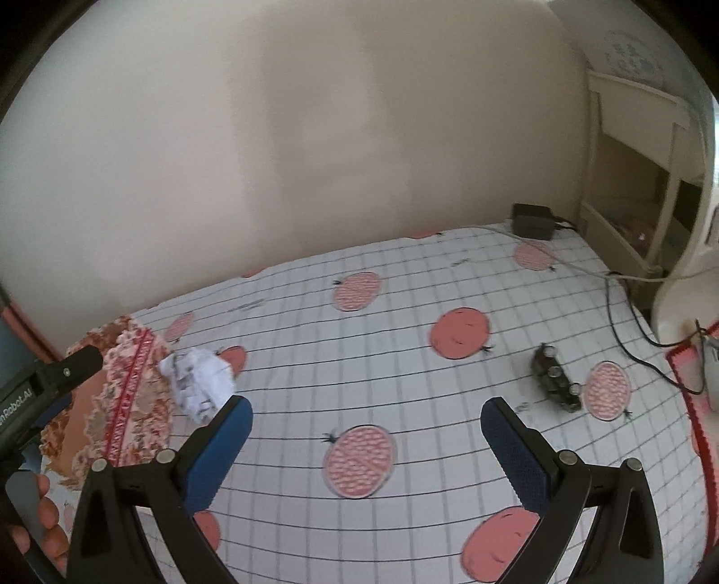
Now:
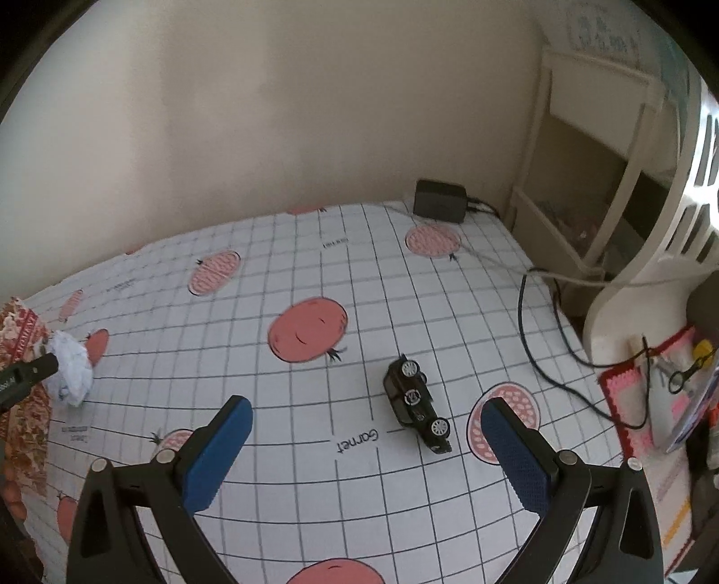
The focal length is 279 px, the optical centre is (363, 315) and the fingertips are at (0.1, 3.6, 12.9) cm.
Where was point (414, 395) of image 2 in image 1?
[555, 370]
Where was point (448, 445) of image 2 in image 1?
[580, 404]
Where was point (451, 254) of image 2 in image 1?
[550, 266]
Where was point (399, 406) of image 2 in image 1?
[546, 380]
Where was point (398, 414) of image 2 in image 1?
[546, 385]
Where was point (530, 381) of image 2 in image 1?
[620, 359]
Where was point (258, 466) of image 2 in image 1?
[441, 443]
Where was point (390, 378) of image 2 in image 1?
[537, 360]
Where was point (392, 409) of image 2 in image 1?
[539, 383]
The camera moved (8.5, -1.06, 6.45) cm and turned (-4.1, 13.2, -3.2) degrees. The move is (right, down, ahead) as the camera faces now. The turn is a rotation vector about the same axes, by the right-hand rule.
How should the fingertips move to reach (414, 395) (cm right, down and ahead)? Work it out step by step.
Match in image 1: (555, 370)
Lens distortion: too large to triangulate
Depth ≈ 17.2 cm
Right of the camera ≈ 3.3 cm
Down from the camera ≈ 5.1 cm
From the fingertips = (right, down, depth) − fingertips = (3.3, 5.1, 17.2) − (0.1, 3.6, 12.9) = (3.2, 1.5, 4.3) cm
Between the fingers? no
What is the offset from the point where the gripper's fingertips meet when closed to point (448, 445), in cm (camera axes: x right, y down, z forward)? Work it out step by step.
Match in image 1: (580, 404)
Lens distortion: too large to triangulate
Depth ≈ 15.3 cm
Right of the camera ≈ 5.3 cm
Down from the camera ≈ 8.1 cm
From the fingertips = (right, down, depth) − fingertips = (5.3, 8.1, 15.3) − (0.1, 3.6, 12.9) = (5.2, 4.5, 2.4) cm
Between the fingers? no
